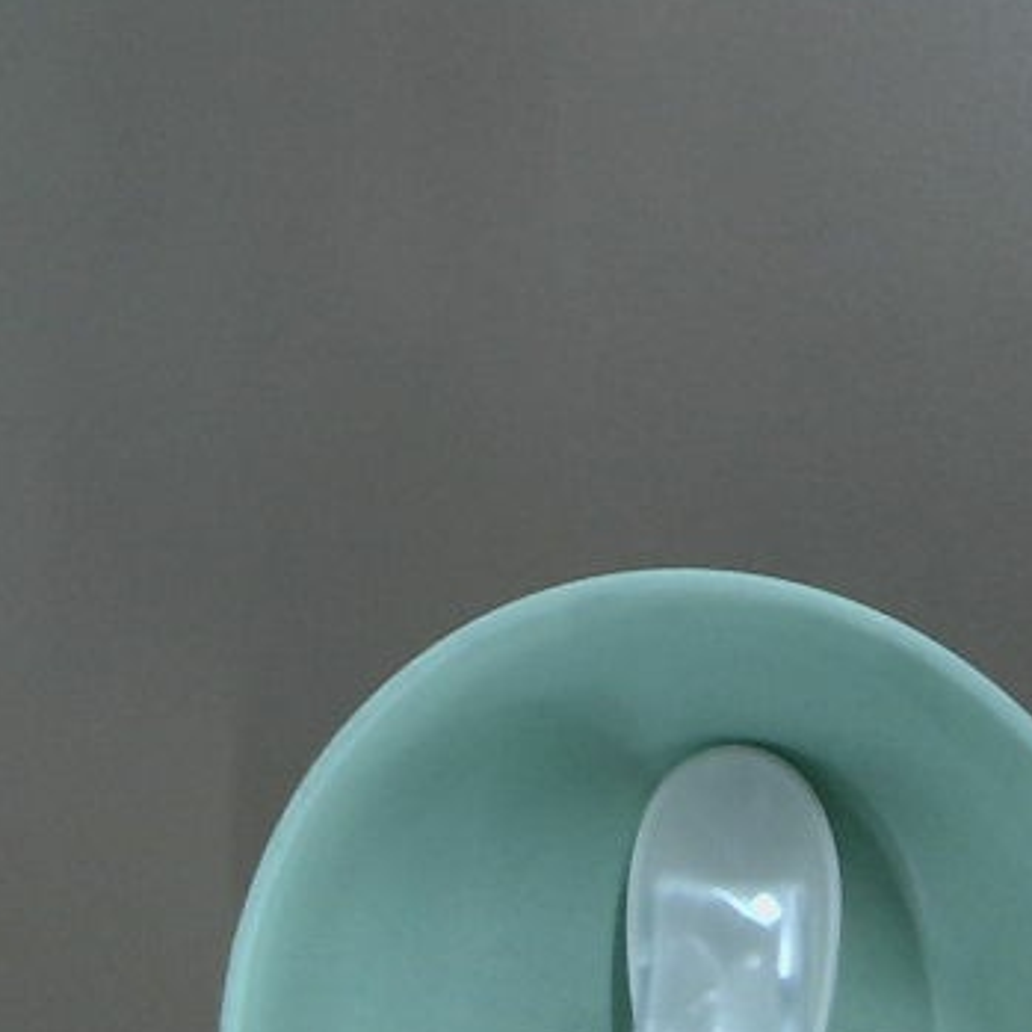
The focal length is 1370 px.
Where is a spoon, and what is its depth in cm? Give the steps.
Position in the image: (731, 903)
Edge pixels: (628, 921), (838, 921)
Span in pixels = 838 − 628 = 210 px
True span ≈ 3.6 cm
Distance = focal length × true span / span in pixels = 1370 × 3.6 / 210 = 23.5 cm
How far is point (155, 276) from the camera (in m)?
0.294
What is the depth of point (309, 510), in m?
0.276
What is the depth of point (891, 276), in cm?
26.6
